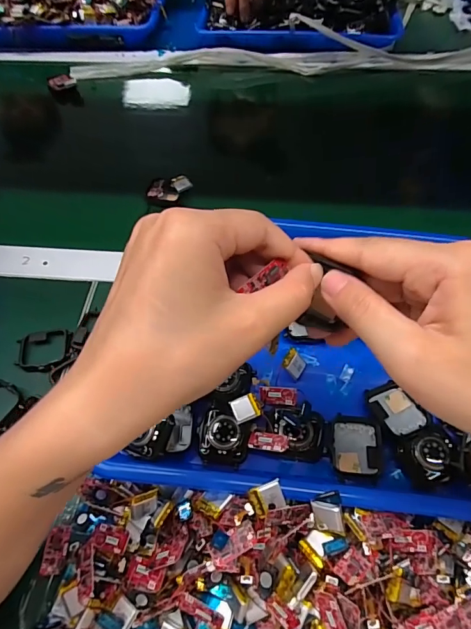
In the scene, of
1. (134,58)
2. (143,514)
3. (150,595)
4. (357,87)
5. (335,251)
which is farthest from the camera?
(357,87)

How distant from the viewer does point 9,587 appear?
0.225 meters

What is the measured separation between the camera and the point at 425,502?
283mm

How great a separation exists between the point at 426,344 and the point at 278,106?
1102mm

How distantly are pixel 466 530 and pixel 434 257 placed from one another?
8.39 inches

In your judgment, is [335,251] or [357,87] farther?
[357,87]

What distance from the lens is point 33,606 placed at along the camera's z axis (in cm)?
25.9

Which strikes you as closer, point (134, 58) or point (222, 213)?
point (222, 213)

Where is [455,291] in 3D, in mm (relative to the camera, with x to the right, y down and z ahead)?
(87, -9, 162)

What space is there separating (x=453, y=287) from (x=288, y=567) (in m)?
0.191

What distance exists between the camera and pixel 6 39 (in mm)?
672

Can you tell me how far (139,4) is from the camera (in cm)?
68.0

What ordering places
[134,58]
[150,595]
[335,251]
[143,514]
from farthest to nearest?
[134,58] → [143,514] → [150,595] → [335,251]

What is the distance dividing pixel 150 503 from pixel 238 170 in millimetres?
964

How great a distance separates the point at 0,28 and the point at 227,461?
77.4 cm

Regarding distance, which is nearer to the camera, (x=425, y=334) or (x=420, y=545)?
(x=425, y=334)

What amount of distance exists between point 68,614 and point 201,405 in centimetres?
15.5

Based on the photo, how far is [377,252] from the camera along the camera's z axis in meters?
0.183

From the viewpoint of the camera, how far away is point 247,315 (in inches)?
6.41

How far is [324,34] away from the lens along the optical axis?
62.1cm

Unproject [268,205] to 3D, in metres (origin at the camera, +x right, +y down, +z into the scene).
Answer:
(0.088, -0.292, 1.097)

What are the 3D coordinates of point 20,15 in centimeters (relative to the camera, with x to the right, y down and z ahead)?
(-34.8, -48.5, 66.4)

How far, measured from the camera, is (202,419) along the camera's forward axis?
310 mm
